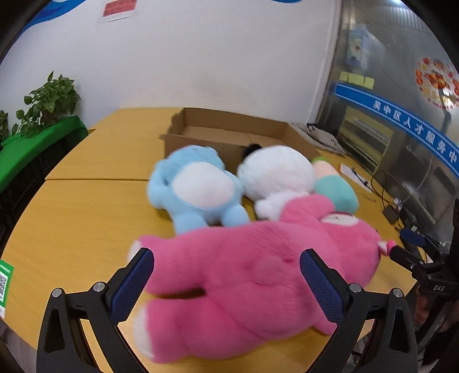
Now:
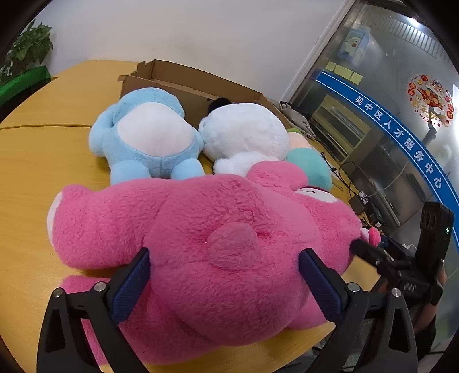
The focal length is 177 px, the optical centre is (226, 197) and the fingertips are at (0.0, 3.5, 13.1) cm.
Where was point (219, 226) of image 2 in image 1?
[259, 259]
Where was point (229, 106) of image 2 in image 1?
[260, 152]
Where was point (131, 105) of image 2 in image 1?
[180, 166]
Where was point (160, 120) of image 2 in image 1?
[207, 178]
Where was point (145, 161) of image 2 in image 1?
[201, 212]
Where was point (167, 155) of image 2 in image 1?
[217, 205]
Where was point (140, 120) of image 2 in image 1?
[191, 180]
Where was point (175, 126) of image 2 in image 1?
[220, 181]
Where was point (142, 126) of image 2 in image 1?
[195, 186]
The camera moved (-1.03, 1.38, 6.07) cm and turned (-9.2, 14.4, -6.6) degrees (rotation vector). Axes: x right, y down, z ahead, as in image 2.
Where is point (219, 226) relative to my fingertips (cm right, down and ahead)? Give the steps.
In image 1: (259, 259)
Lens distortion: too large to triangulate
Estimated depth ≈ 10.2 cm
Right of the camera = (x - centre x) * depth / focal length = (219 - 226) * 10.2 / 177 = -0.4 cm
Down from the camera = (y - centre y) * depth / focal length = (226 - 197) * 10.2 / 177 = 1.7 cm
Offset = (right, down, depth) - fingertips = (-0.4, 1.7, 10.2) - (0.0, 3.5, 13.1) = (-0.4, -1.8, -2.9) cm
Between the fingers? no
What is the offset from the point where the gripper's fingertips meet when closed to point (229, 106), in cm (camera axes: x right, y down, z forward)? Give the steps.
In image 1: (260, 152)
Lens distortion: too large to triangulate
Estimated depth ≈ 25.5 cm
Right of the camera ≈ 0.5 cm
Down from the camera ≈ -14.4 cm
Offset = (right, down, depth) - fingertips = (0.5, -14.4, 25.5) - (0.0, 3.5, 13.1) = (0.5, -17.9, 12.4) cm
Between the fingers? no
